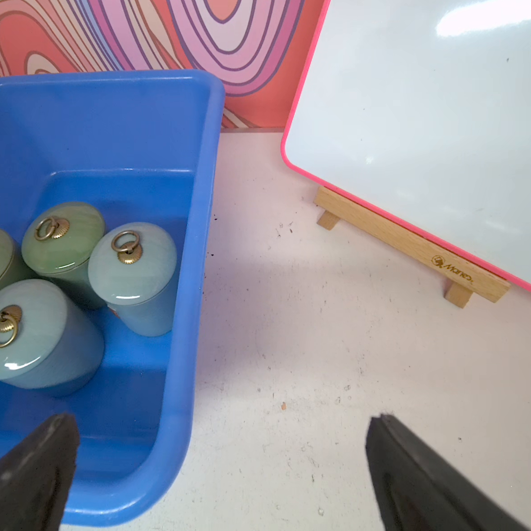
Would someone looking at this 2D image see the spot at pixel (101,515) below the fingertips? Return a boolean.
True.

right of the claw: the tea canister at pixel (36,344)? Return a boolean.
false

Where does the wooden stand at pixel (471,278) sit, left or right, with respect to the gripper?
The answer is right.

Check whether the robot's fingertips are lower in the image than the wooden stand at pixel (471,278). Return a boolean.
True.

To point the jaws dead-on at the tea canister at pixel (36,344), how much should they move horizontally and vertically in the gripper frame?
It's 6.0 in left and 2.9 in down in the gripper's frame.

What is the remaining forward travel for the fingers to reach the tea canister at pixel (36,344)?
Still 4.8 in.

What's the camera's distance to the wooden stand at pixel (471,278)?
I'd estimate 11.3 in.

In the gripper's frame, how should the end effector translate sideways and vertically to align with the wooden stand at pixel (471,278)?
The alignment correction needed for the wooden stand at pixel (471,278) in the tool frame is 9.0 in right and 2.1 in down.

